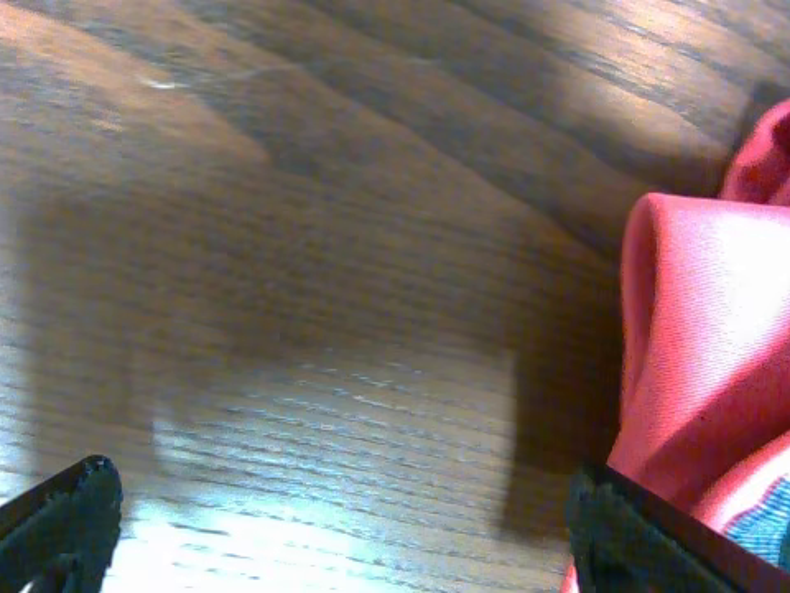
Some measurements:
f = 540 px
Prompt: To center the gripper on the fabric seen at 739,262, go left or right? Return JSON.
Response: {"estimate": "right"}

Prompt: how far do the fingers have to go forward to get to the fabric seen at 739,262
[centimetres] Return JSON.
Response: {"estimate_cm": 2.0}

